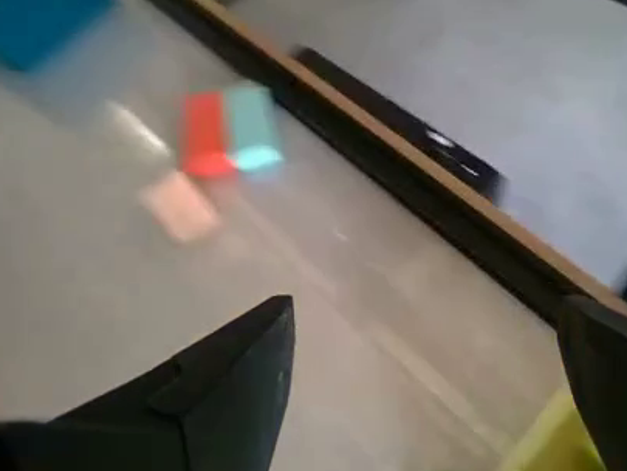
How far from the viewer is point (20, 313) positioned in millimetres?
343

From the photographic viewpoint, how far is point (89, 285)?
34.0 centimetres

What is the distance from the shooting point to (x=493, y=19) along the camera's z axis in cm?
145.6

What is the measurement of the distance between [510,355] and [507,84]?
4.159 ft

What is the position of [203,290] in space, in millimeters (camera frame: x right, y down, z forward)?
(-65, 34, 316)

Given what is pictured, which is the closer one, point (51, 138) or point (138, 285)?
point (138, 285)

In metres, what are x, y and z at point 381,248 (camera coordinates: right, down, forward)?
(0.042, 0.008, 0.298)

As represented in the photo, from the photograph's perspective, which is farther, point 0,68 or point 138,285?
point 0,68

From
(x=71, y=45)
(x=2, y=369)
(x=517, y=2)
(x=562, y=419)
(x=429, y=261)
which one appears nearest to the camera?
(x=562, y=419)

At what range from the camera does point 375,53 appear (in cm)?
150.9

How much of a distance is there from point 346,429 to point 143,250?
17.8 cm

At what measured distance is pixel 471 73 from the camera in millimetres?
1386

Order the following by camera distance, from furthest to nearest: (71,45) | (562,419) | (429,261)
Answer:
(71,45), (429,261), (562,419)

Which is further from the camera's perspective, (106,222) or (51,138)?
(51,138)

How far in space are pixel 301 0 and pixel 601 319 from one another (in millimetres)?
1813

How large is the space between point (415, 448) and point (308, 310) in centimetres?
9.5

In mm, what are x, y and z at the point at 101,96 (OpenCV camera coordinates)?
(-167, -111, 424)

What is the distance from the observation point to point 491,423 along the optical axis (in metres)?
0.24

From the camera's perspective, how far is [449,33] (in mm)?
1473

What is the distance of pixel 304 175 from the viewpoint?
0.34 meters

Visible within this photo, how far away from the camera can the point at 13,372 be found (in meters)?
0.32

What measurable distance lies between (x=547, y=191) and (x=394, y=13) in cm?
78.5

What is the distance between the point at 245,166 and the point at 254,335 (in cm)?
27.2
